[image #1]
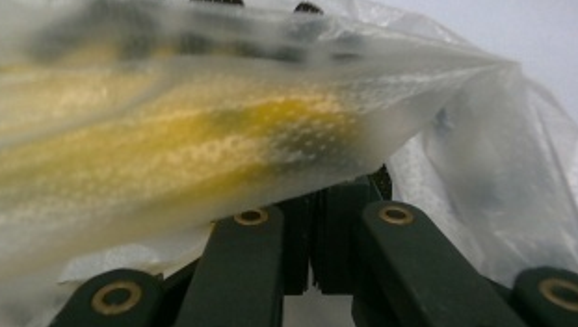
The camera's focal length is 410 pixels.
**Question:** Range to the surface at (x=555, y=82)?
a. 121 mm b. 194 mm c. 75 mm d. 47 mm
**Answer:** a

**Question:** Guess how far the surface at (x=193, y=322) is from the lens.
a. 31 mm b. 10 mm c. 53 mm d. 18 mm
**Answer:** c

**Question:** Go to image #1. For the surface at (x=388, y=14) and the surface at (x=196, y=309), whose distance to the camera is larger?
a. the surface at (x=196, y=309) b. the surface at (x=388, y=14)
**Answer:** b

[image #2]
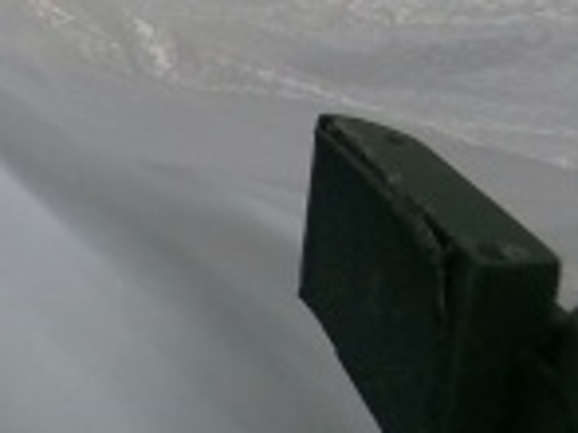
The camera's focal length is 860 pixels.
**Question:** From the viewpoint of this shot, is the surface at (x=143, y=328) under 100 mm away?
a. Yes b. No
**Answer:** b

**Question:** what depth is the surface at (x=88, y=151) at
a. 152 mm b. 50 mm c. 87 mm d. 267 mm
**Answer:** a

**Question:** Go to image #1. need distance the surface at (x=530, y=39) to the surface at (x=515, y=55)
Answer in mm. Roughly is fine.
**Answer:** 8 mm

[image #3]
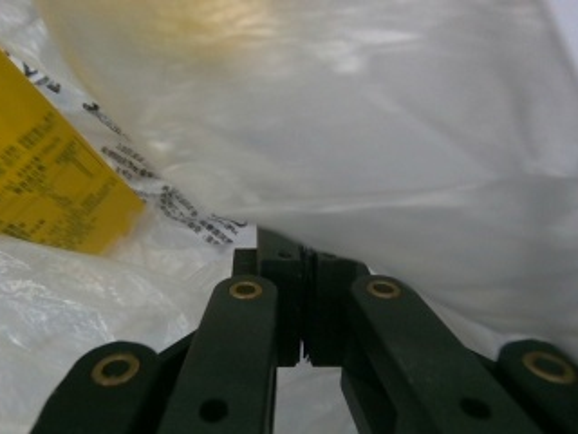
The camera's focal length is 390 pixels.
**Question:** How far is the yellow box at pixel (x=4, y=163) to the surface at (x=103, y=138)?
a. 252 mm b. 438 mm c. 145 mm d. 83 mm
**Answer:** d

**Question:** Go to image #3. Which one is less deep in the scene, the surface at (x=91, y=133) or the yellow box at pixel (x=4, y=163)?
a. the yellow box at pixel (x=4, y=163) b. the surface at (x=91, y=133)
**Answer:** a

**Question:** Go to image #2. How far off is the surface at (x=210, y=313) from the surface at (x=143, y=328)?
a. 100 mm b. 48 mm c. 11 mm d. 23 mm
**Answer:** c

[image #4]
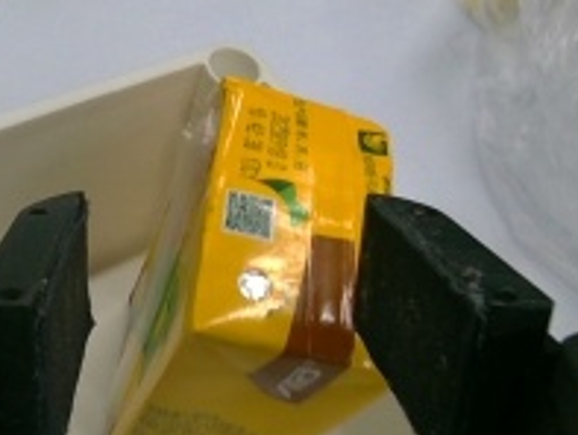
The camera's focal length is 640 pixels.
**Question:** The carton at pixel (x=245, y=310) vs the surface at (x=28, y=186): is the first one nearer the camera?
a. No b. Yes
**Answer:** b

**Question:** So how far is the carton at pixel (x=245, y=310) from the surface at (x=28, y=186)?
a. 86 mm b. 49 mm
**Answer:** a

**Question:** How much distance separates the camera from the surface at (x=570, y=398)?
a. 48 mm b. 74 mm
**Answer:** b

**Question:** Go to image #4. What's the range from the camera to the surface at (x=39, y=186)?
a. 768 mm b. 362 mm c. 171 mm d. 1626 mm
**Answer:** c

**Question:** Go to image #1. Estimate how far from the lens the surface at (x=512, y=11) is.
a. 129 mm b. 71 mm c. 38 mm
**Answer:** a

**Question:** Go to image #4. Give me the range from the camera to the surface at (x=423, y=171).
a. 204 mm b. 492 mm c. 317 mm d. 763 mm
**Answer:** c

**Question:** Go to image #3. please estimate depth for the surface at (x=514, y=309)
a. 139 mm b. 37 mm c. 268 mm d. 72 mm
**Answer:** a

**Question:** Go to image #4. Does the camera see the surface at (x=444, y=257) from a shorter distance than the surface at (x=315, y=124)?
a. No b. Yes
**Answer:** b

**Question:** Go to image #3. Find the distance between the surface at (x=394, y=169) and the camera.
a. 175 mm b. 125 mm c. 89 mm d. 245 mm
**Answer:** a

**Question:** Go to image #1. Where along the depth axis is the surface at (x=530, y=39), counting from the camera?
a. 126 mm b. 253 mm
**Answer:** a

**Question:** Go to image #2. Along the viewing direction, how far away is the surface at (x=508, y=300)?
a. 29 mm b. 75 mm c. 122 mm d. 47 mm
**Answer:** b

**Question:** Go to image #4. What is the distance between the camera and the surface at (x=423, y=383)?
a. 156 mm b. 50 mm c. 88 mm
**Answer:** c

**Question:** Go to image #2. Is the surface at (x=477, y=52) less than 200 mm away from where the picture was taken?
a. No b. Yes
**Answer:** b

